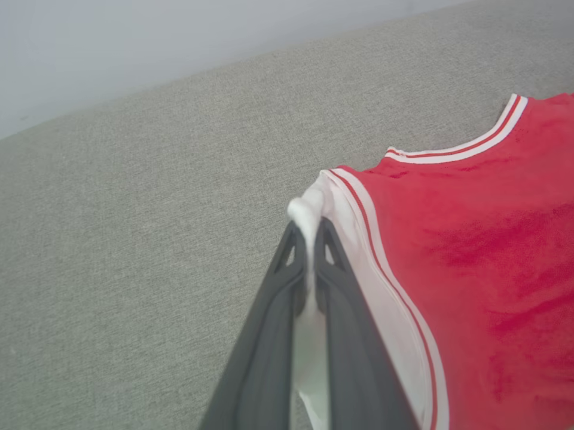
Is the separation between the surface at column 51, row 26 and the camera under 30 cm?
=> no
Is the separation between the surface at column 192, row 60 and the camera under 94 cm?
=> yes
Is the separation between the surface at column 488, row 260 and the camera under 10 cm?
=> no
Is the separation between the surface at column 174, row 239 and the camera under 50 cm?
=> yes
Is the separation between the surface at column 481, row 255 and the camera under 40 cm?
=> yes
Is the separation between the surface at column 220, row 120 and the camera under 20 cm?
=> no
